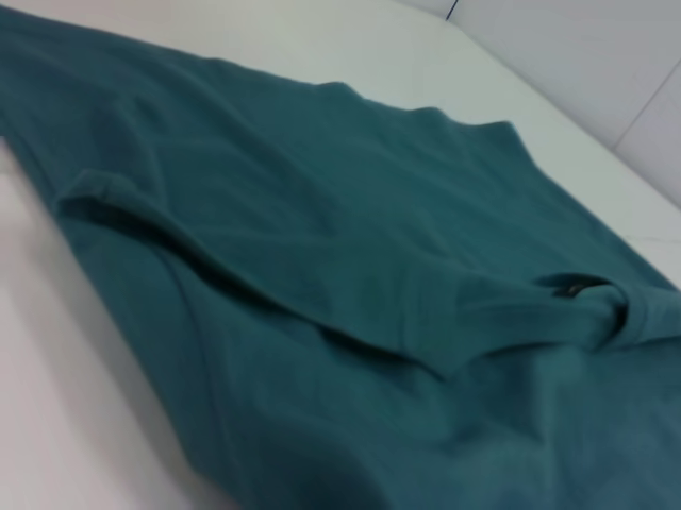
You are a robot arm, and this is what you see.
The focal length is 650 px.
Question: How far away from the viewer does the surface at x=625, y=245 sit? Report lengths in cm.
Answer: Close to 57.8 cm.

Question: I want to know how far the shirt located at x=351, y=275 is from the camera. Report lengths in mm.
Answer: Its depth is about 346 mm.

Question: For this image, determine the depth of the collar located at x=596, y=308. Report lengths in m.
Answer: I'd say 0.390 m.

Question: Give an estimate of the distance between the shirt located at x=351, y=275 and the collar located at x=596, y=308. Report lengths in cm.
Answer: I'd say 15.5 cm.

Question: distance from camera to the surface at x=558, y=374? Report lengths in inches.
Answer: Its depth is about 13.9 in.

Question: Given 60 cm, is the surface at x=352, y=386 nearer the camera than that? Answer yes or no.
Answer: Yes

